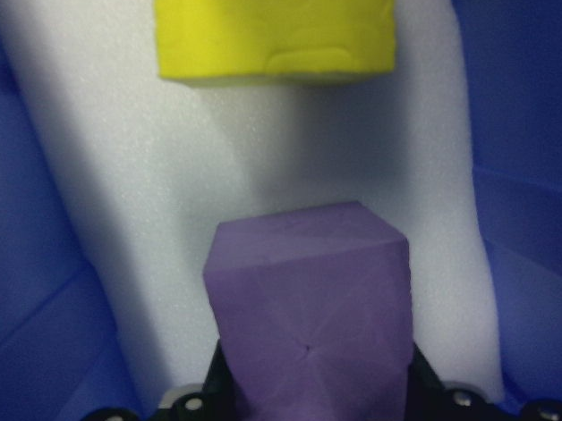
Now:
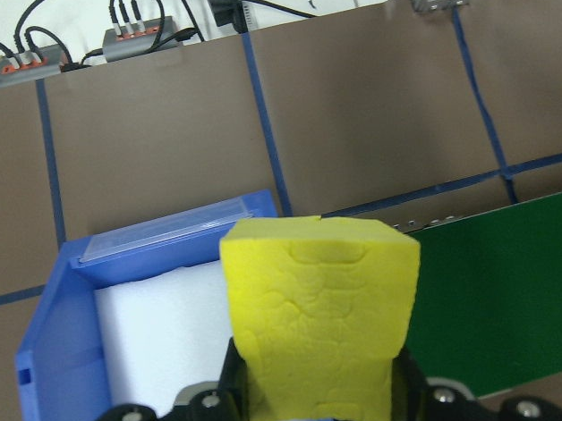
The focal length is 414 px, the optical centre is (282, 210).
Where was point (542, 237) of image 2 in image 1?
out of view
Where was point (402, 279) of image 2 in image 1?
moved
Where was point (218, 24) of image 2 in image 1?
out of view
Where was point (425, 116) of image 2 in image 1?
out of view
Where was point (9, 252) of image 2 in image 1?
out of view
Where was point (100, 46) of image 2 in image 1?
out of view
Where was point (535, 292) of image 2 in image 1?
out of view
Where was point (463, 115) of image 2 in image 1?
out of view
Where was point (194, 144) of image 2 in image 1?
out of view
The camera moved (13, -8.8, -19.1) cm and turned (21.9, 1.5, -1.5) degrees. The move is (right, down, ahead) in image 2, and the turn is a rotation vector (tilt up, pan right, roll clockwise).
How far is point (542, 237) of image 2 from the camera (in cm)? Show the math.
In image 1: out of view, so can't triangulate
Estimated depth ~ 35.9 cm
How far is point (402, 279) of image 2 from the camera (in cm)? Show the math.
In image 1: it moved, so can't triangulate
Estimated depth ~ 11.6 cm
